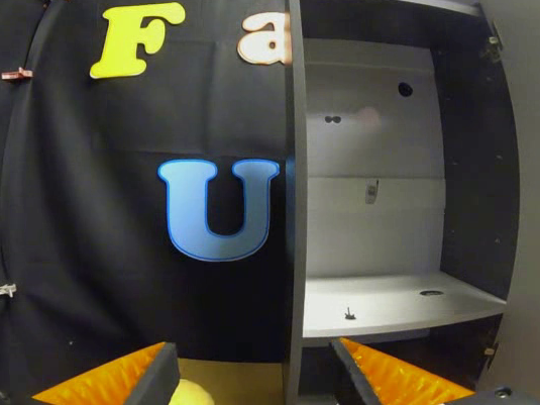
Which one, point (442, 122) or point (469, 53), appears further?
point (442, 122)

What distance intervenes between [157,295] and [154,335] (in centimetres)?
14.4

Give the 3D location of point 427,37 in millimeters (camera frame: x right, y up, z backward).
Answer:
(354, 404, -563)

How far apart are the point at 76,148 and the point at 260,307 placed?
696 millimetres

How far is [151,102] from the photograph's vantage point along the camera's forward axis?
0.781 meters

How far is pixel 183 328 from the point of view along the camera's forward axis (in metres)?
0.795

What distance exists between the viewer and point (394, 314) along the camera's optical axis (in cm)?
43.1

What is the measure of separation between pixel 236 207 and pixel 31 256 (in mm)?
609

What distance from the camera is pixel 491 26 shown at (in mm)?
378

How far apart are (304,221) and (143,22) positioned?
34.12 inches

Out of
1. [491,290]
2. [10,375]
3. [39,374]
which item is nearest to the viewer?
[491,290]

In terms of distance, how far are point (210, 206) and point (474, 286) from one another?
24.96 inches

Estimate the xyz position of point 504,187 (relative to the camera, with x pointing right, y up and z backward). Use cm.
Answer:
(38.7, 2.4, -43.0)

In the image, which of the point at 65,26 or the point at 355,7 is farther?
the point at 65,26

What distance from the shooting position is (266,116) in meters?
0.815

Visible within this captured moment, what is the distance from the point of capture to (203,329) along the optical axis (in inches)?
31.44

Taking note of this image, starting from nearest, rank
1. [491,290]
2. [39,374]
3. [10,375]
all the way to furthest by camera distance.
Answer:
[491,290]
[10,375]
[39,374]

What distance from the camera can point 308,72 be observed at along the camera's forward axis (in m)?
0.649

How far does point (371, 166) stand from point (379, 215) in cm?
11.8

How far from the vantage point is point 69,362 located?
75.0cm

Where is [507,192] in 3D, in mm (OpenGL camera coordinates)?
(385, 15, -420)

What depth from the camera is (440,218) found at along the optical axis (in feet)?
2.138

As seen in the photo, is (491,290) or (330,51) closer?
(491,290)
